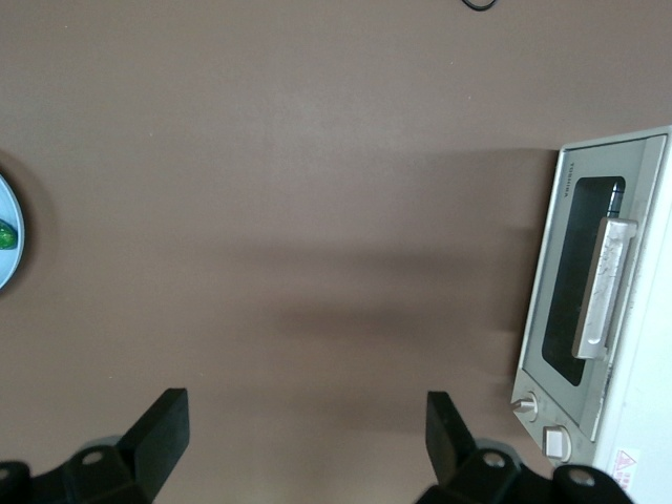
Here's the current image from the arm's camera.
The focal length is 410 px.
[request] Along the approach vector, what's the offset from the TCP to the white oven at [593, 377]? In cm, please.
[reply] 23.3 centimeters
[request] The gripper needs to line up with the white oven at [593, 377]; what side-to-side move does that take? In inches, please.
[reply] 10.2 inches to the right
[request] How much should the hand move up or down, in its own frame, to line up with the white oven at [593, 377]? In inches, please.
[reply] 4.0 inches down
